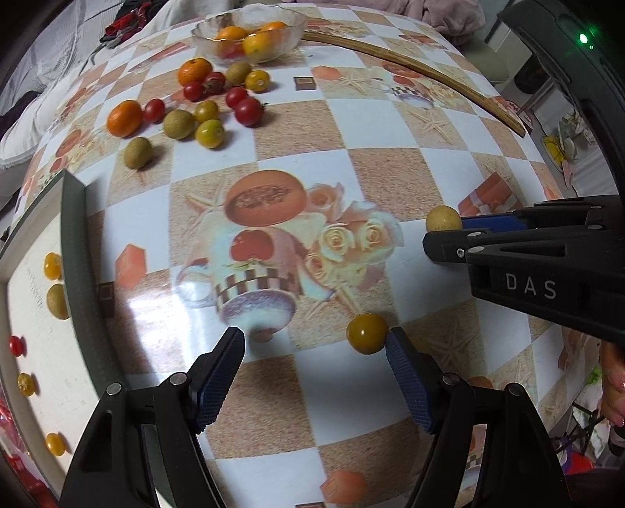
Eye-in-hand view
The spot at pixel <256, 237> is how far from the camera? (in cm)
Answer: The camera is 14.1 centimeters from the spot at pixel <256, 237>.
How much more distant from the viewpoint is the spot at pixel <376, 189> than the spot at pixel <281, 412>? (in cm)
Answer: Roughly 3.8 centimeters.
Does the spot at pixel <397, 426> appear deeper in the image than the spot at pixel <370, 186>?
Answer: no
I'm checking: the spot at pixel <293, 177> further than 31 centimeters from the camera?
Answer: no
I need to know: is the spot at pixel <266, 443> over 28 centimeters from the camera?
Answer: no
